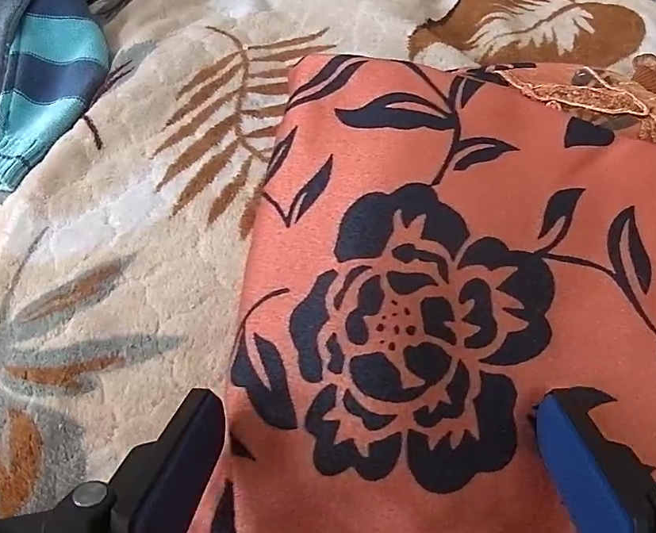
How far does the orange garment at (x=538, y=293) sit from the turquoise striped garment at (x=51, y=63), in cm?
About 34.5 centimetres.
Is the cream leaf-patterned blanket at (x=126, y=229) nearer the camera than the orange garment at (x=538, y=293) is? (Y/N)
N.
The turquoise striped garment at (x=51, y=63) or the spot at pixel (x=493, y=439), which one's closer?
The spot at pixel (x=493, y=439).
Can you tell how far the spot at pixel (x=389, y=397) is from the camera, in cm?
About 11.0 centimetres.
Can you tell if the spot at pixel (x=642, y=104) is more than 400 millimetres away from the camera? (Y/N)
N.
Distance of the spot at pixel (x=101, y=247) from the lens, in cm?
About 20.1 centimetres.
